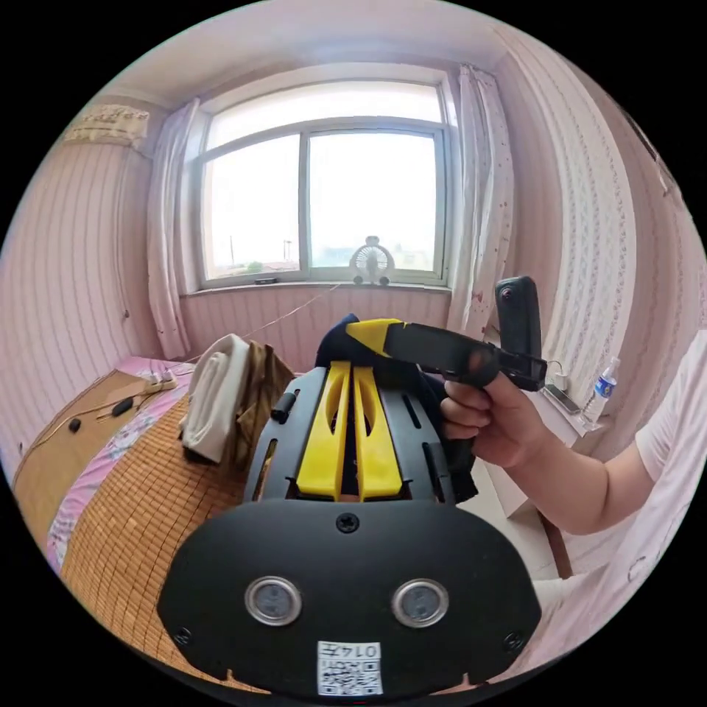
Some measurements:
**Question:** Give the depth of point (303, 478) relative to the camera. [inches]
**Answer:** 2.4

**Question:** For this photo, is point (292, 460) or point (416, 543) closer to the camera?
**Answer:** point (416, 543)

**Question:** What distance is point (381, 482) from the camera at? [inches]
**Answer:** 2.4

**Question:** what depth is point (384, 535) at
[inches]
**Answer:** 1.7

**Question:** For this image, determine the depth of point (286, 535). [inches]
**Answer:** 1.6

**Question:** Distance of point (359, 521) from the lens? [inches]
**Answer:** 1.8

